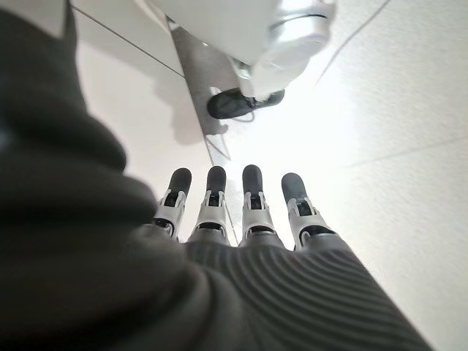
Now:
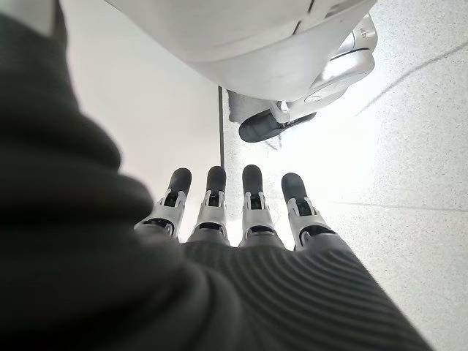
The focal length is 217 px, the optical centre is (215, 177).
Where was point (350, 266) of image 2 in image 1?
on the gripper
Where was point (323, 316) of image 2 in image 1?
on the gripper
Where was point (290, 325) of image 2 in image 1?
on the gripper
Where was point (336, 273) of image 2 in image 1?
on the gripper
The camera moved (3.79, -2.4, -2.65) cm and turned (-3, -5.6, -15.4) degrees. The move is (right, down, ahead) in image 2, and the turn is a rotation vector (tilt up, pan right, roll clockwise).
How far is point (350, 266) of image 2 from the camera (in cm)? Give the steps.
Match in image 1: it moves with the camera, so can't triangulate
Depth by eye ≈ 6.5 cm
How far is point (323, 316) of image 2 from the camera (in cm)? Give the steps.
Match in image 1: it moves with the camera, so can't triangulate
Depth by eye ≈ 5.1 cm
